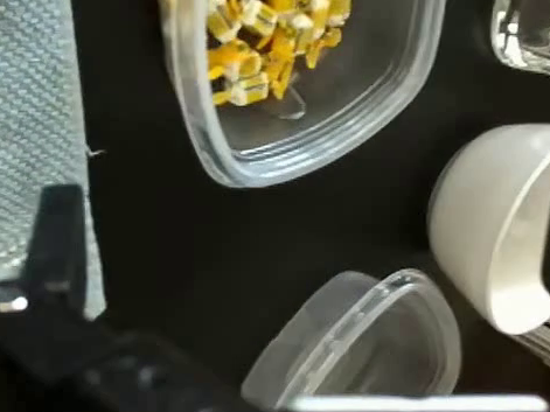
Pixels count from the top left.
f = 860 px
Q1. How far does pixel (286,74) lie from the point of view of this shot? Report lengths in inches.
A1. about 17.8 inches

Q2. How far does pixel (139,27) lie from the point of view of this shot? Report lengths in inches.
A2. about 15.4 inches

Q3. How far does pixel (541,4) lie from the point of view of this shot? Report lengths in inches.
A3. about 22.6 inches

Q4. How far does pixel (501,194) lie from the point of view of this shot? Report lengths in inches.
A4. about 22.2 inches

